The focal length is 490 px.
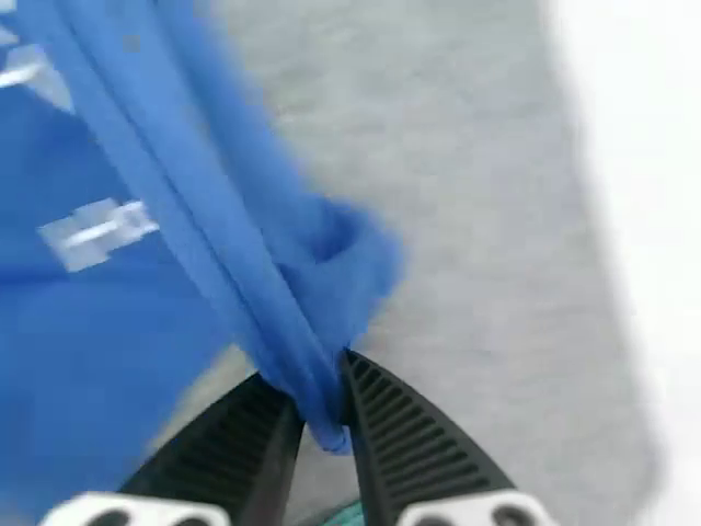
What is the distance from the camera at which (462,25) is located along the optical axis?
276 millimetres

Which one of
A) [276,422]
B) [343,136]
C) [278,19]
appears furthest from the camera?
[343,136]

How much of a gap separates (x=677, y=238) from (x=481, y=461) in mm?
342

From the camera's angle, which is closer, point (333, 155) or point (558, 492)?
point (333, 155)

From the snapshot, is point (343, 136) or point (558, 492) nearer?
point (343, 136)

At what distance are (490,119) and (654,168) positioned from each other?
12.6 cm

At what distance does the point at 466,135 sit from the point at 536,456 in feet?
0.764

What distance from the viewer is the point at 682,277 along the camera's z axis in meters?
0.369

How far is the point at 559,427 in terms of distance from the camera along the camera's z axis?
0.367 meters

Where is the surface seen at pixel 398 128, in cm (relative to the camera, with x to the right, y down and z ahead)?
(1.9, -7.2, 26.2)

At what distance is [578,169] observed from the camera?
0.366m

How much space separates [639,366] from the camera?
1.348 ft

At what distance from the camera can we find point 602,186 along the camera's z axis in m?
0.368

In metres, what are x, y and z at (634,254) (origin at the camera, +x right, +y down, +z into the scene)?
(0.211, -0.007, 0.383)

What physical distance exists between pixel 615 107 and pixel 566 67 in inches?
1.65

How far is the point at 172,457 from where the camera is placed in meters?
0.085

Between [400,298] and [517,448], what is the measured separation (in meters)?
0.157

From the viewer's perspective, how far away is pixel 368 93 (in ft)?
0.813

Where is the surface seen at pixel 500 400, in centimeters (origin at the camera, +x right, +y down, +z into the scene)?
(9.5, 9.4, 34.0)

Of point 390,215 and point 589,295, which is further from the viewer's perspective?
point 589,295

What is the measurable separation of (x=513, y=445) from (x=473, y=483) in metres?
0.293

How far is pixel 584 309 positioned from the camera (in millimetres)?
378

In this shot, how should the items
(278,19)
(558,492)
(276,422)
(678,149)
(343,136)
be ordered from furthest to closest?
1. (558,492)
2. (678,149)
3. (343,136)
4. (278,19)
5. (276,422)
